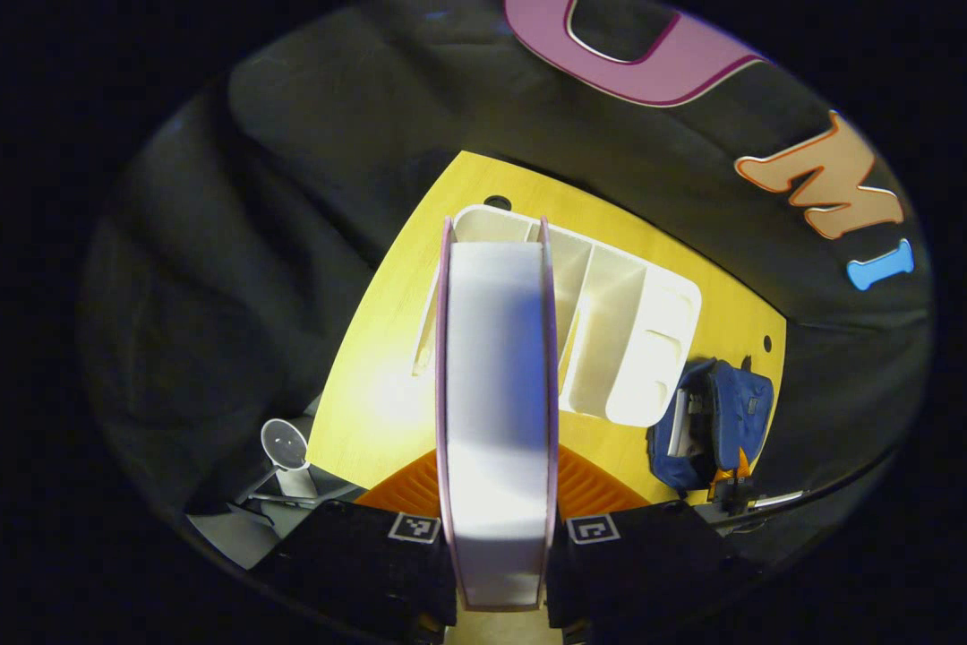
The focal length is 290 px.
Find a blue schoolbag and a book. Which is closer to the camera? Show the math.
Blue schoolbag: pixel (723, 417), depth ≈ 38.5 cm
Book: pixel (495, 385), depth ≈ 9.5 cm
Compare the depths: 9.5 < 38.5
Answer: book
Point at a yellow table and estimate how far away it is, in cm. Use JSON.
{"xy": [379, 403], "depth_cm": 43.1}
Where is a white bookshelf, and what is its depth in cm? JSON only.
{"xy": [625, 331], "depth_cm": 36.9}
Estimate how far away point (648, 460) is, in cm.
49.9
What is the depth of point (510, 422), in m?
0.092
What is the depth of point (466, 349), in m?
0.098
